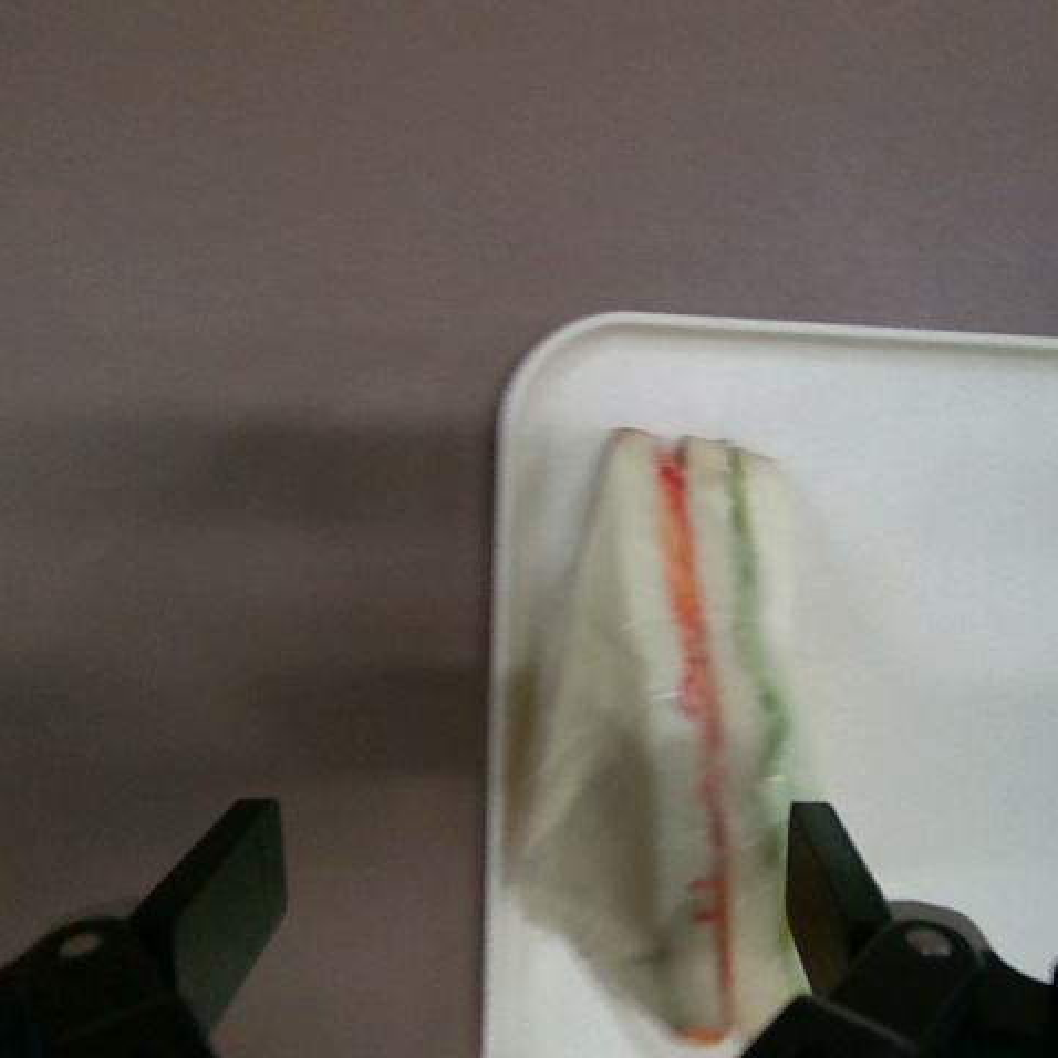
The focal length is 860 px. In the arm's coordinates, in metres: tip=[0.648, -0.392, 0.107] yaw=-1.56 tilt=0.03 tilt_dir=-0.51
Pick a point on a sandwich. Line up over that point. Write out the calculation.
Sandwich: pixel (671, 727)
Going straight down, the gripper lands at: (554, 712)
Offset right in the image ≈ 0.027 m
Offset up in the image ≈ 0.007 m
Image right, in the arm's axes = (cos(yaw), sin(yaw)) = (cos(-1.56), sin(-1.56)) = (0.011, -1.000)
Image up, in the arm's axes = (-sin(yaw), cos(yaw)) = (1.000, 0.011)
Move = offset right * image right + offset up * image up = 0.027 * (0.011, -1.000) + 0.007 * (1.000, 0.011) = (0.007, -0.027) m
Target = tip + move = (0.648, -0.392) + (0.007, -0.027) = (0.655, -0.419) m
Length of the move = sqrt(0.007^2 + (-0.027)^2) = 0.028 m
Lined up before moving (within 0.02 m)? 0.028 >= 0.02, so no
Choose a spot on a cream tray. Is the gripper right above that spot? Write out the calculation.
Cream tray: pixel (1045, 550)
Going straight down, the gripper lands at: (554, 712)
Offset right in the image ≈ 0.146 m
Offset up in the image ≈ 0.032 m
Image right, in the arm's axes = (cos(yaw), sin(yaw)) = (cos(-1.56), sin(-1.56)) = (0.011, -1.000)
Image up, in the arm's axes = (-sin(yaw), cos(yaw)) = (1.000, 0.011)
Move = offset right * image right + offset up * image up = 0.146 * (0.011, -1.000) + 0.032 * (1.000, 0.011) = (0.034, -0.146) m
Target = tip + move = (0.648, -0.392) + (0.034, -0.146) = (0.682, -0.538) m
Length of the move = sqrt(0.034^2 + (-0.146)^2) = 0.150 m
Lined up (within 0.02 m)? 0.150 >= 0.02, so no
